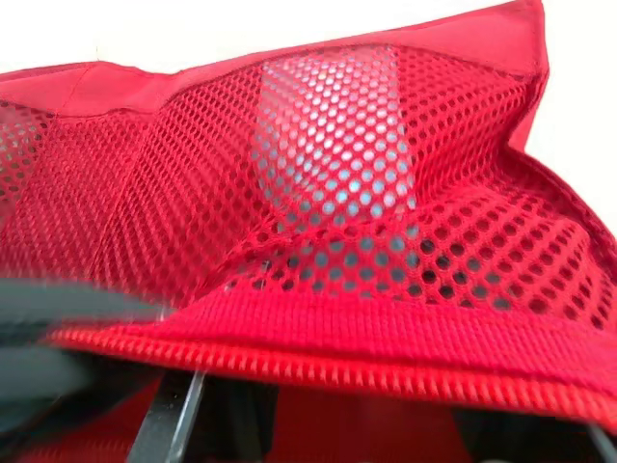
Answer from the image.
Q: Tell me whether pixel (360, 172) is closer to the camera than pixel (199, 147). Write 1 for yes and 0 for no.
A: 1
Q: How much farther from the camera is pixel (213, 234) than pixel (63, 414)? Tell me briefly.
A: Around 4.3 cm deeper.
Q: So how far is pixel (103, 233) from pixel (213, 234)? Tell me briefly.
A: About 3.3 cm apart.
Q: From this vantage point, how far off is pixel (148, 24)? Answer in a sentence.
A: Pixel (148, 24) sits about 21.1 cm away.
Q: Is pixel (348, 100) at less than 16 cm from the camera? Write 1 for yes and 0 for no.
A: 1
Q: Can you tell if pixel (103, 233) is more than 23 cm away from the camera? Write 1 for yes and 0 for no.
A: 0
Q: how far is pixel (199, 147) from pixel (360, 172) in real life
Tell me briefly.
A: Just about 5.3 cm.
